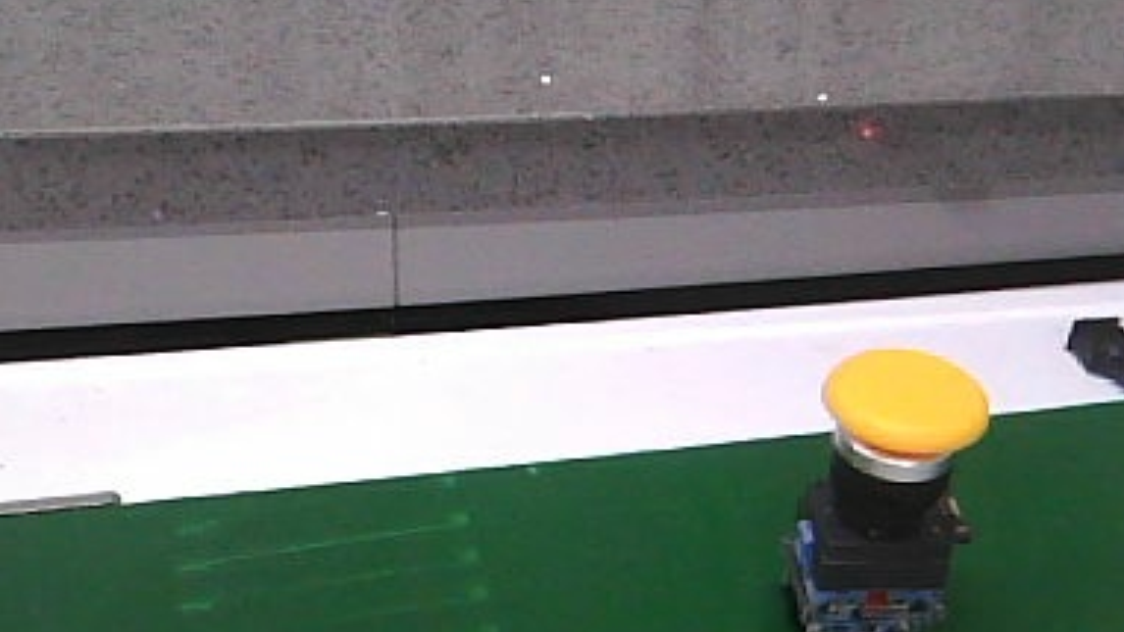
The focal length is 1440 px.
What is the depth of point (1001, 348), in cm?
60.7
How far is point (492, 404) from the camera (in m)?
0.566
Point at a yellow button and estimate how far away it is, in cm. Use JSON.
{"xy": [901, 401], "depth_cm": 33.1}
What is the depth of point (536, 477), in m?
0.423
